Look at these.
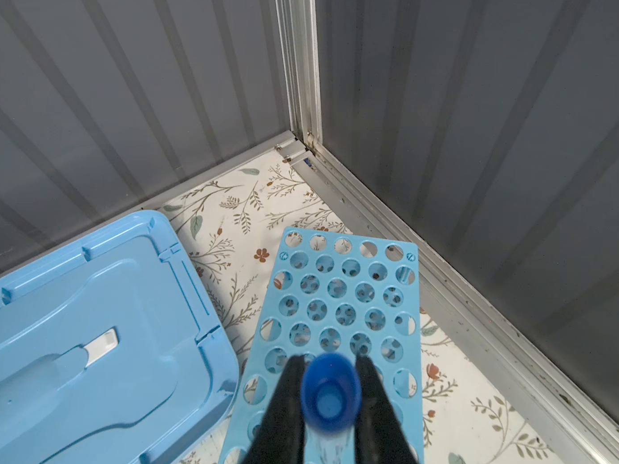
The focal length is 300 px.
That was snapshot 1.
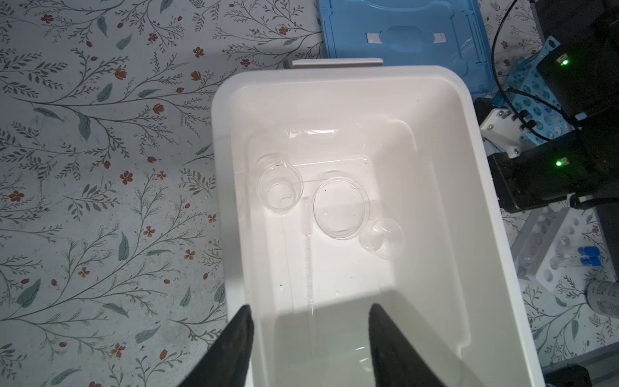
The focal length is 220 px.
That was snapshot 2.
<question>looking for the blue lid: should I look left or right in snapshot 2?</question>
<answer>Right</answer>
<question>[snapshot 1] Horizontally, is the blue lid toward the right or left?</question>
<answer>Left</answer>
